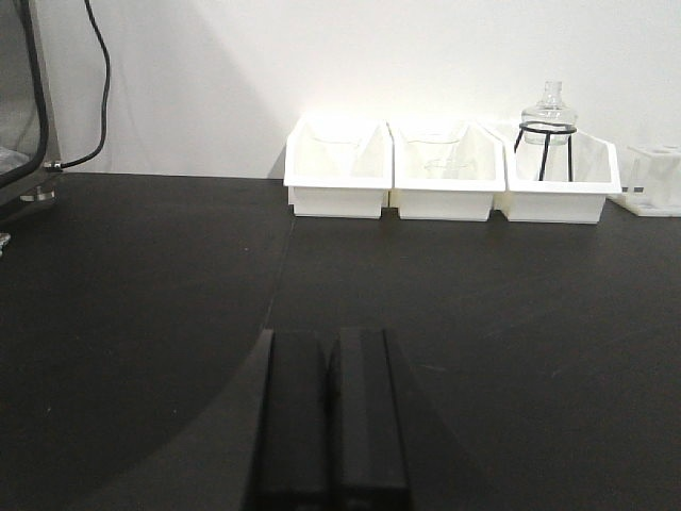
- Less than 120 centimetres between the lens and the surface at (137, 54)? (Y/N)
- Y
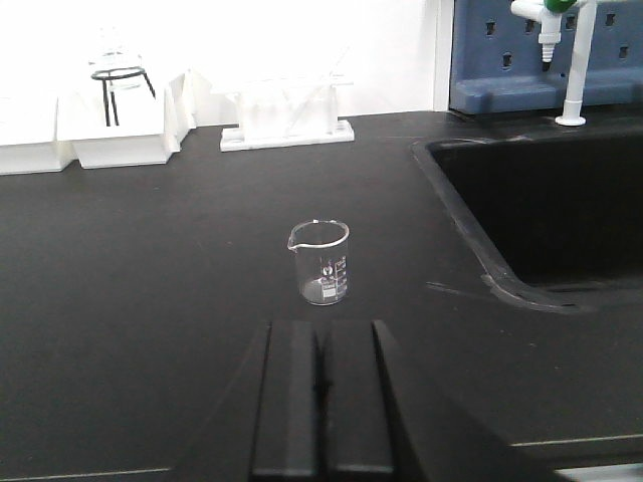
- Less than 47 centimetres between the lens and the surface at (59, 391)? (Y/N)
- Y
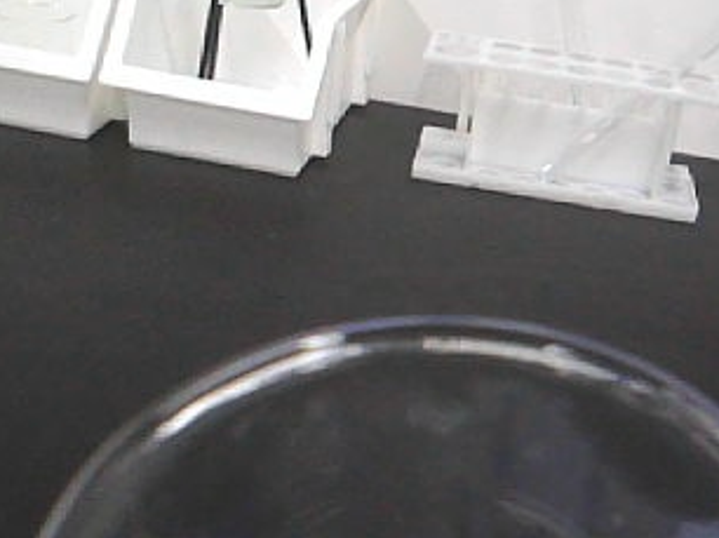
- Less than 100 centimetres between the lens and the surface at (48, 175)? (Y/N)
- Y
